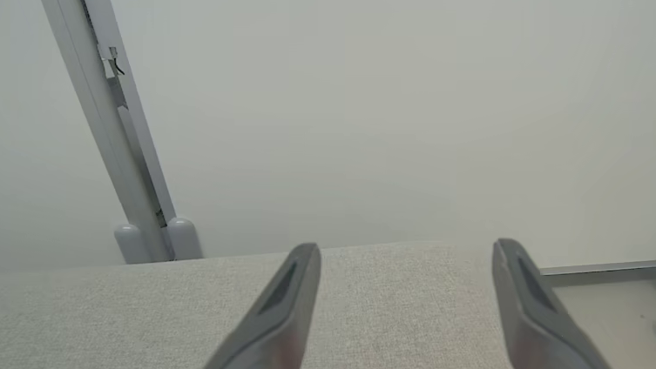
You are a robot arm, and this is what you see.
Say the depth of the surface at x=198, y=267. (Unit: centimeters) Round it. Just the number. 44
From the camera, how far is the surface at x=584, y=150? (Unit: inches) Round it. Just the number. 25
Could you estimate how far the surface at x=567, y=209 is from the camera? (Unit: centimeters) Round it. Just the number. 70
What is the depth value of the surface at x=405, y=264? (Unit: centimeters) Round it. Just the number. 42
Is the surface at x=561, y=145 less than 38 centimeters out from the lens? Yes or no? No
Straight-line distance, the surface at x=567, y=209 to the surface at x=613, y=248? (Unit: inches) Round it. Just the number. 6
